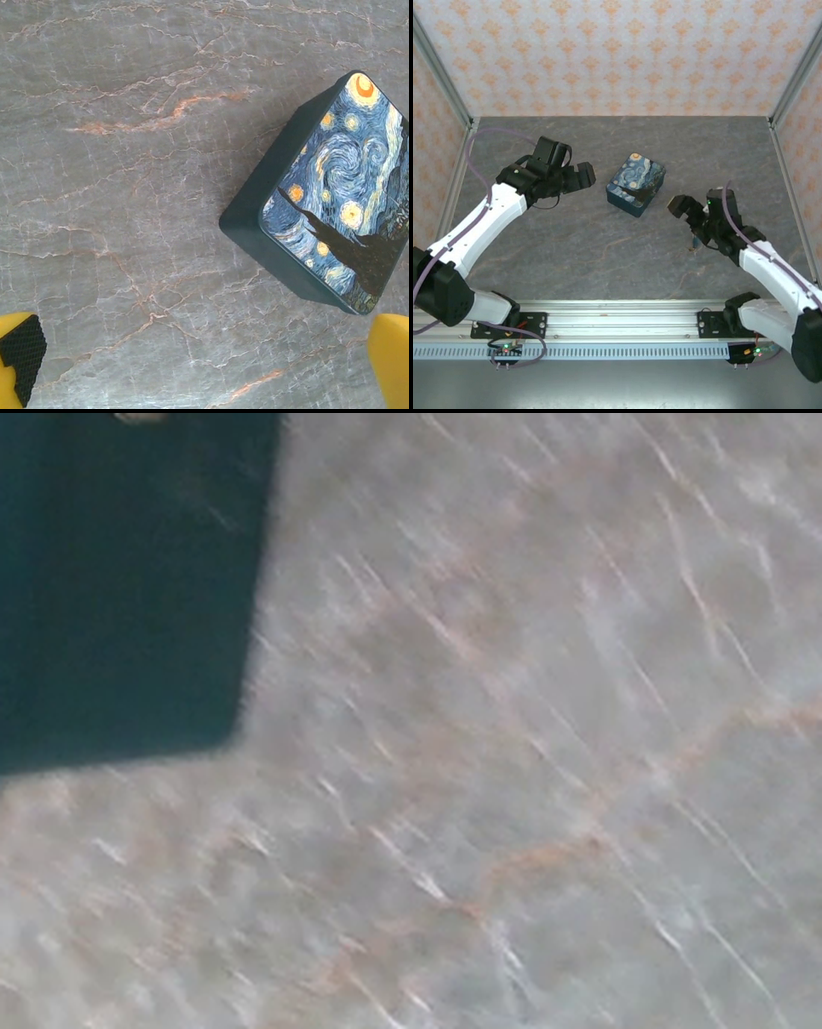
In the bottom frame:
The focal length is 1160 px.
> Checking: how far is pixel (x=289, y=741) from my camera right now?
245 mm
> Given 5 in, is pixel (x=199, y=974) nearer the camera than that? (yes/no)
no
